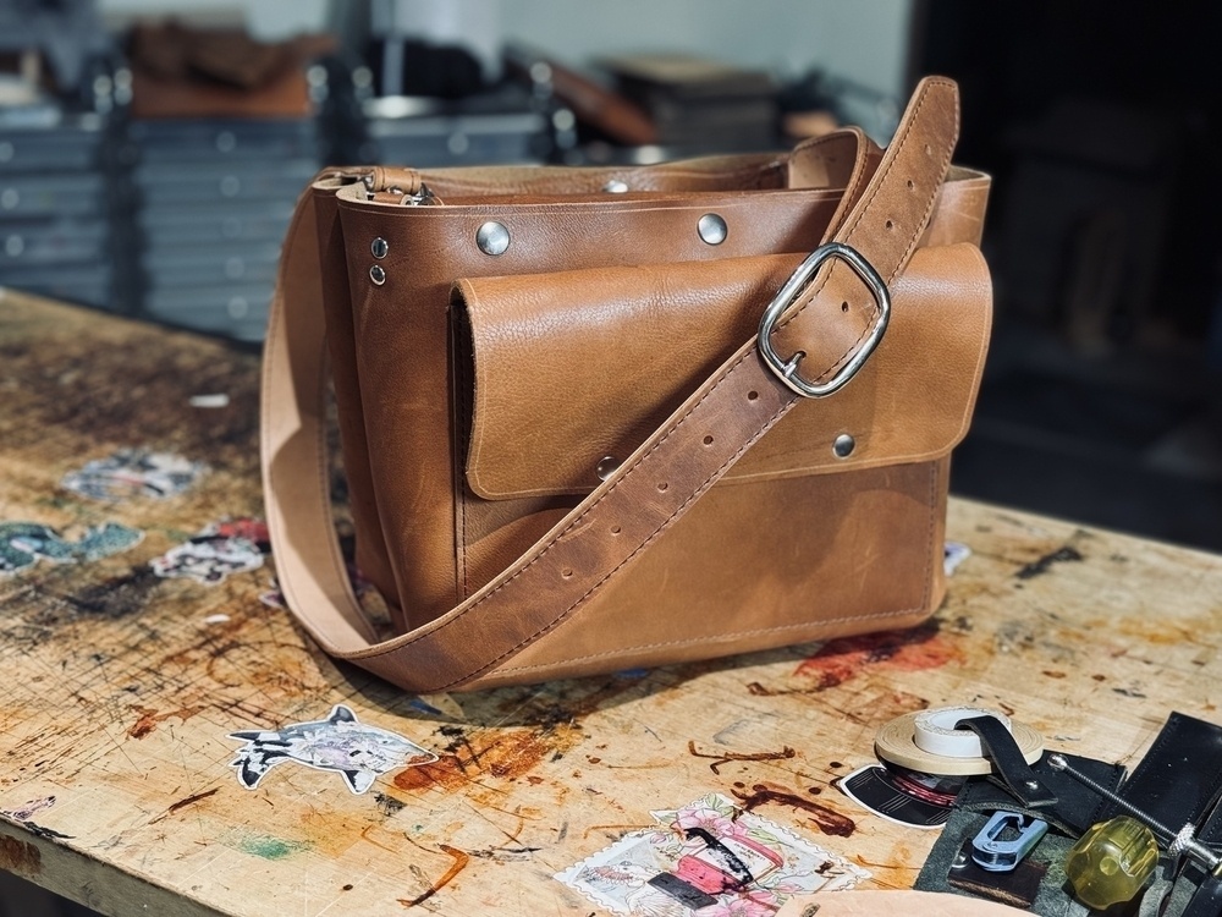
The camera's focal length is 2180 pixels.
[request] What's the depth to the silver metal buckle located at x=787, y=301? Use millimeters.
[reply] Approximately 1088 mm
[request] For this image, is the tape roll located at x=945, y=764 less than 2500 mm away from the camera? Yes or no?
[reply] Yes
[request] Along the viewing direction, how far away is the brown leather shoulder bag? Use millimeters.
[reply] Approximately 1113 mm
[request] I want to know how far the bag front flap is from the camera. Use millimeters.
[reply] Approximately 1111 mm
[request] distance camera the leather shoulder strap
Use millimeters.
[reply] Approximately 1089 mm
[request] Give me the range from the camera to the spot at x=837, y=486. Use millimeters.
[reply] Approximately 1173 mm
